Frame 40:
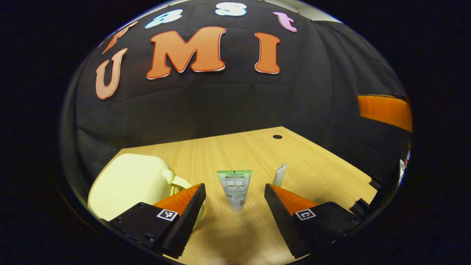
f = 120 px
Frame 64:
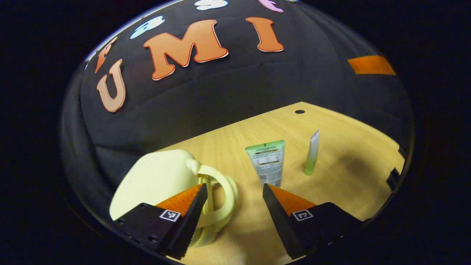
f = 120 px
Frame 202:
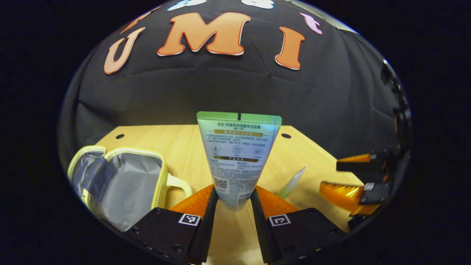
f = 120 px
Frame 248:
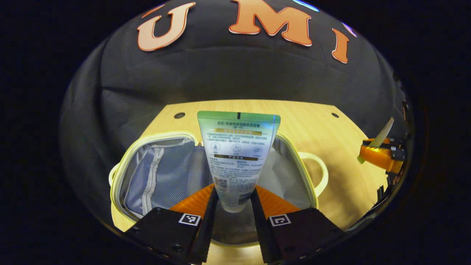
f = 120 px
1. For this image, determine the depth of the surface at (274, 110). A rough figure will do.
approximately 534 millimeters
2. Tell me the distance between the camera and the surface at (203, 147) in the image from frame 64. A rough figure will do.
approximately 528 millimeters
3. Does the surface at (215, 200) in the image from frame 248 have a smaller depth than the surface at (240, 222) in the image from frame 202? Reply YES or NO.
YES
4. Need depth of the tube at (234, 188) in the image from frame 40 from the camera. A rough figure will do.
approximately 175 millimeters
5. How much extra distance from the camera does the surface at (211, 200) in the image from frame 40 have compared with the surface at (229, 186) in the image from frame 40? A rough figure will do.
approximately 96 millimeters
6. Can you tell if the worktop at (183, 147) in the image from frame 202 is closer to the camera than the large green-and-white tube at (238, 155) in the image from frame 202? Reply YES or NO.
NO
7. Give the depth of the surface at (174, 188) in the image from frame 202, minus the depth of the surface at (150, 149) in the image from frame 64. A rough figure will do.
-388 millimeters
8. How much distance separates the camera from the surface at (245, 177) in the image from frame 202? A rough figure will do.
approximately 87 millimeters
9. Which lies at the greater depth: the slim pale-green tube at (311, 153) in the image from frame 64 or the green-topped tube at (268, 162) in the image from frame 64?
the slim pale-green tube
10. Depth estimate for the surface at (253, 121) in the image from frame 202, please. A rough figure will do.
approximately 66 millimeters
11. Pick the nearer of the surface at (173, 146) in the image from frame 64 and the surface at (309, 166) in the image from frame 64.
the surface at (309, 166) in the image from frame 64
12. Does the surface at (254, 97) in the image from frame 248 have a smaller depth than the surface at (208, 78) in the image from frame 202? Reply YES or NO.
NO
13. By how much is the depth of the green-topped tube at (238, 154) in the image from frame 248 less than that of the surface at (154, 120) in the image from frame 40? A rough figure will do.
421 millimeters
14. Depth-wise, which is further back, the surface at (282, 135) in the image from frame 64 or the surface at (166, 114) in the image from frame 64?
the surface at (166, 114) in the image from frame 64
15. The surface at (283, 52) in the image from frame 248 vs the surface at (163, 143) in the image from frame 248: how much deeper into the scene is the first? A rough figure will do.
approximately 53 millimeters
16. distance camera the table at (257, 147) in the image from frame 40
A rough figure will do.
approximately 537 millimeters
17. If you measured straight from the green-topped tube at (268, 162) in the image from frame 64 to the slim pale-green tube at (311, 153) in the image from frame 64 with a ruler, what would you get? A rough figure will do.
approximately 112 millimeters
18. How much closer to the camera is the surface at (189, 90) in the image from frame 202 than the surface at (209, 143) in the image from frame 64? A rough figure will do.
79 millimeters
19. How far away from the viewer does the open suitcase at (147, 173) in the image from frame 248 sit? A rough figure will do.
approximately 226 millimeters
